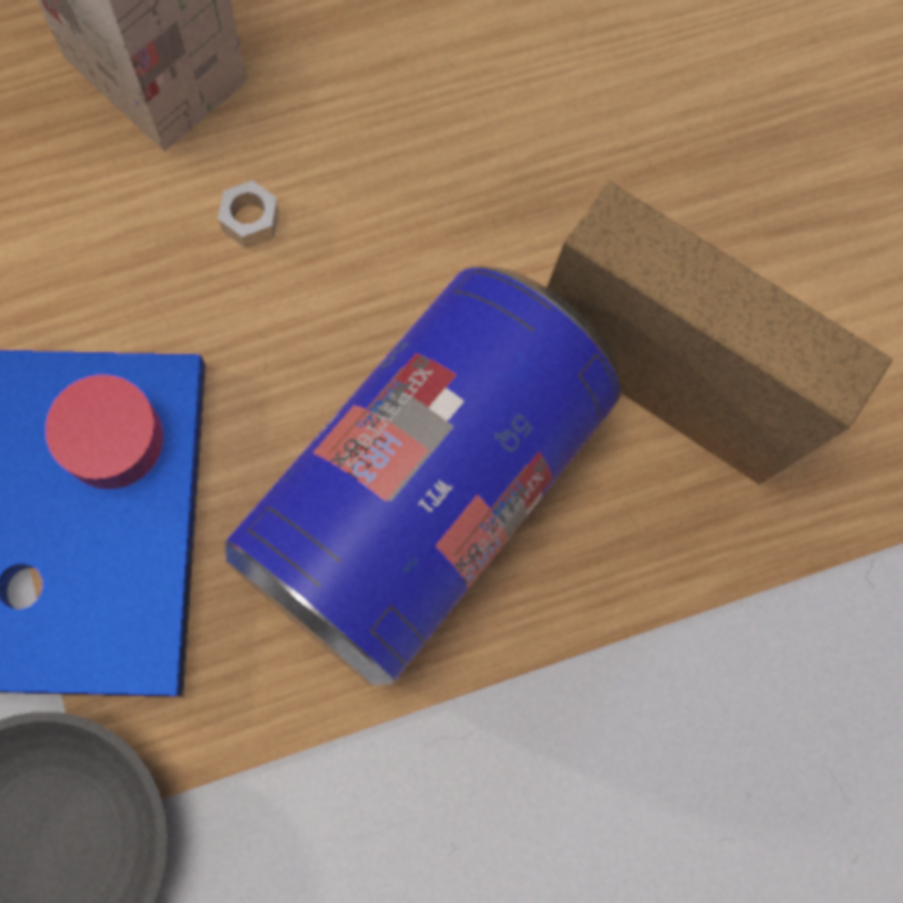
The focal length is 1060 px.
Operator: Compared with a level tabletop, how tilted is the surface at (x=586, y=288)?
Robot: 90 deg.
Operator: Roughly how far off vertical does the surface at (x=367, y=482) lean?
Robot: 78 deg.
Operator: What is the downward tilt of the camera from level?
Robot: 75 deg.
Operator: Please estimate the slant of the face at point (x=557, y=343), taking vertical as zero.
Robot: 74 deg.
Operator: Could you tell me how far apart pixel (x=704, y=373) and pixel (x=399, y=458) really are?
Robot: 10 cm.
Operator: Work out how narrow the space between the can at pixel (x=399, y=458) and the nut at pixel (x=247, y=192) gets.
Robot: 7 cm.
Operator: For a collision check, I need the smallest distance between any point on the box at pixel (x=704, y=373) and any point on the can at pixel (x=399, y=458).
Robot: 1 cm.
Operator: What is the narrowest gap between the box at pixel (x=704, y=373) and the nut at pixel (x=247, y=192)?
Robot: 10 cm.
